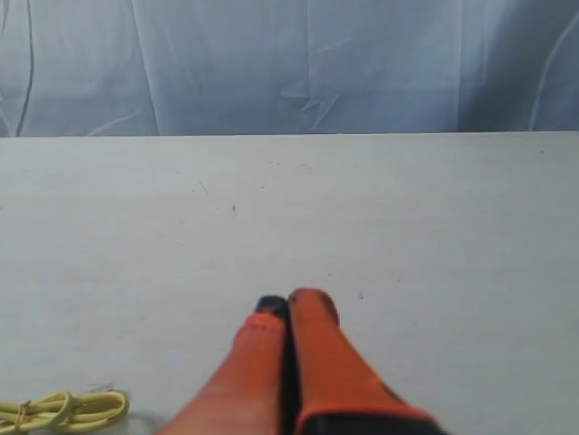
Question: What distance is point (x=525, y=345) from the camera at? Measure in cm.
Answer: 40.9 centimetres

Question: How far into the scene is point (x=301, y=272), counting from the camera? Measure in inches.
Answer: 18.9 inches

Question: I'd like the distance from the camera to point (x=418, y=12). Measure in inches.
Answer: 27.7 inches

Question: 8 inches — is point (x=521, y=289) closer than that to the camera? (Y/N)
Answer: N

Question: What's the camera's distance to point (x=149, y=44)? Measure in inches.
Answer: 29.7 inches

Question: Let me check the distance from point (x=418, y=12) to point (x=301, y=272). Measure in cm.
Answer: 43.0 centimetres

